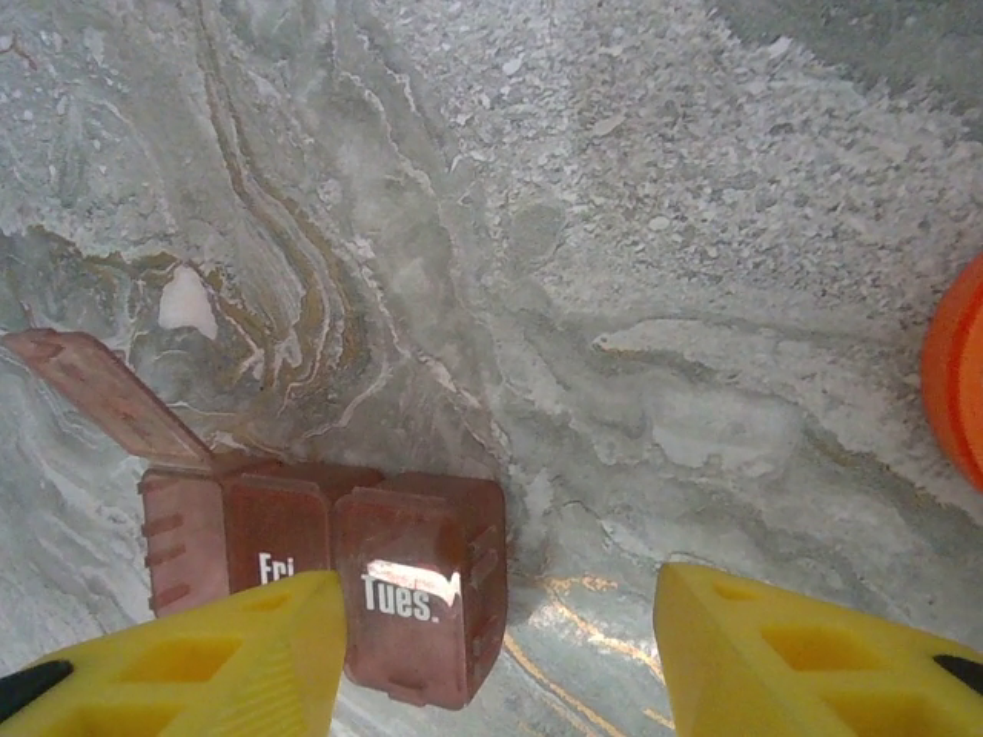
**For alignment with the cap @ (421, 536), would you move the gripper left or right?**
Left.

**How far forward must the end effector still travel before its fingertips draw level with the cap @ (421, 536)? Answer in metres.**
0.014 m.

